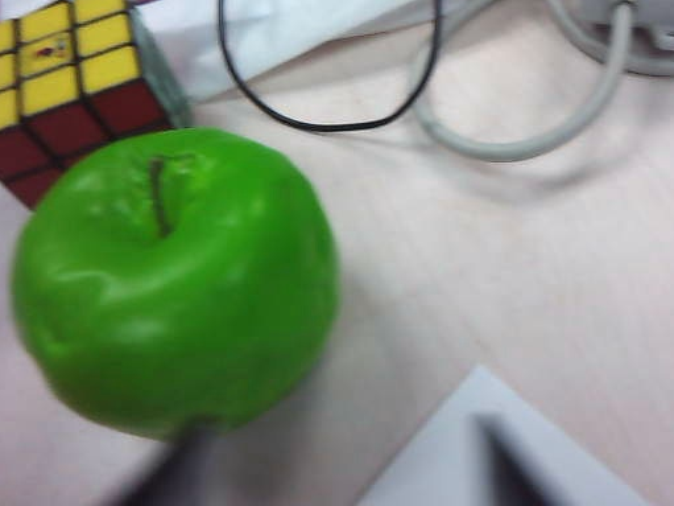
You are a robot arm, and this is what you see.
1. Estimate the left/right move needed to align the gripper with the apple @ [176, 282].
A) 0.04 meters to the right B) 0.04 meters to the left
B) 0.04 meters to the left
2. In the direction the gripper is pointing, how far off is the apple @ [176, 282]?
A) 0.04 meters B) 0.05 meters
A) 0.04 meters
